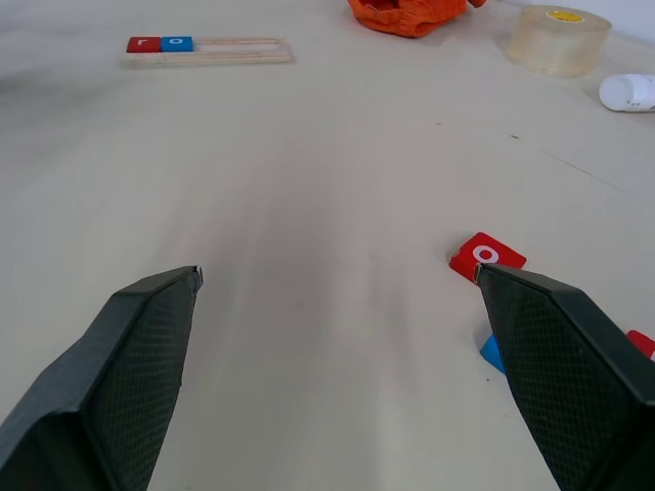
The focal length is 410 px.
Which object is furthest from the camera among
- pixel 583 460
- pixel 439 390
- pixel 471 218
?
pixel 471 218

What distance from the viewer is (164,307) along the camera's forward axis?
7.9cm

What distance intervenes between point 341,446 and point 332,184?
172 mm

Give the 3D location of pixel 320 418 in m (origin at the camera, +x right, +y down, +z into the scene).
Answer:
(0.000, 0.072, 0.167)

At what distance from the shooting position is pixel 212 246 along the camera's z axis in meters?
0.236

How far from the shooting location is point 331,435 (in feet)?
0.535

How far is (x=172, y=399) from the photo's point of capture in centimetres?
8.3

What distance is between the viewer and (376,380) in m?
0.181

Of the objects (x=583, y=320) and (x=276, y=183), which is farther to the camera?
(x=276, y=183)

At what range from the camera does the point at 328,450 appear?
0.159 metres

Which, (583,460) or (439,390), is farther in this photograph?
(439,390)

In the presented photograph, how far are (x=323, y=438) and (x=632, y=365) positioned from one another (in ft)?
0.416

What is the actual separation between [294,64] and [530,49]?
10.67 inches

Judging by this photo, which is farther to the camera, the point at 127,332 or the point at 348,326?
the point at 348,326

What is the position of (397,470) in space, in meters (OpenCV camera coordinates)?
(0.030, 0.086, 0.154)

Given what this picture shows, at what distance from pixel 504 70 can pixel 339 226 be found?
0.332 meters

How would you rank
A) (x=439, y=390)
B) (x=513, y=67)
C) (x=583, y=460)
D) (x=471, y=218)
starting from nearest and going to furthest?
1. (x=583, y=460)
2. (x=439, y=390)
3. (x=471, y=218)
4. (x=513, y=67)

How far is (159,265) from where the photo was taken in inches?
8.76

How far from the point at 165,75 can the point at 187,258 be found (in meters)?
0.247

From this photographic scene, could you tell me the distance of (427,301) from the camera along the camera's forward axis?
0.213 m

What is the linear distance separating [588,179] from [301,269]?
23.7 cm

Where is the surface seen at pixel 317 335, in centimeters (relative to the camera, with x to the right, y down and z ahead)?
(-0.1, 4.3, 19.6)

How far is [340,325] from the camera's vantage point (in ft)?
0.659
